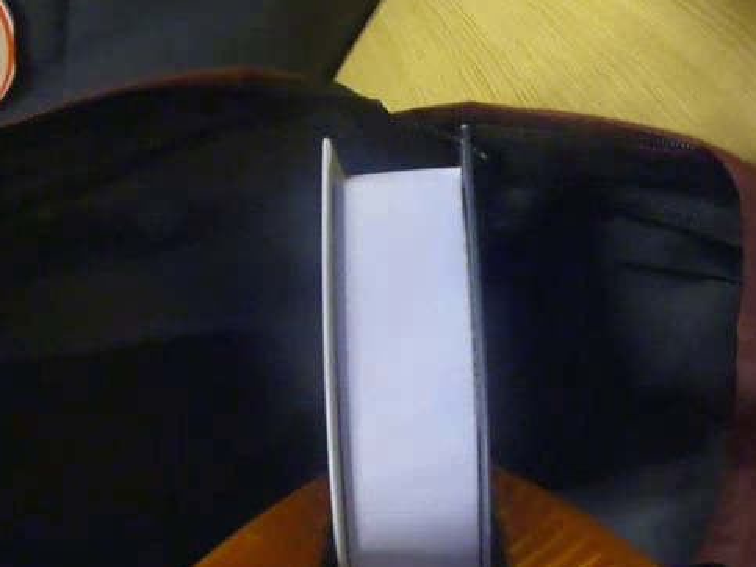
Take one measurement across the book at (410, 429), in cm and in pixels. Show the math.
Actual size ≈ 3.7 cm
Edges: (328, 433), (488, 427)
Size in the image = √((488 − 328)² + (433 − 427)²) = 160 px
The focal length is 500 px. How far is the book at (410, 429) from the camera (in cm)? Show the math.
Depth = focal length × actual size ÷ size in the image = 500 × 3.7 ÷ 160 = 11.6 cm
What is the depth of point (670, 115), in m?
0.219
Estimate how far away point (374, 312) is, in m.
0.119
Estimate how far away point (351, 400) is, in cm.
11.3
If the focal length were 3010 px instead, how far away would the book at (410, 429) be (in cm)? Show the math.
Depth = focal length × actual size ÷ size in the image = 3010 × 3.7 ÷ 160 = 69.6 cm
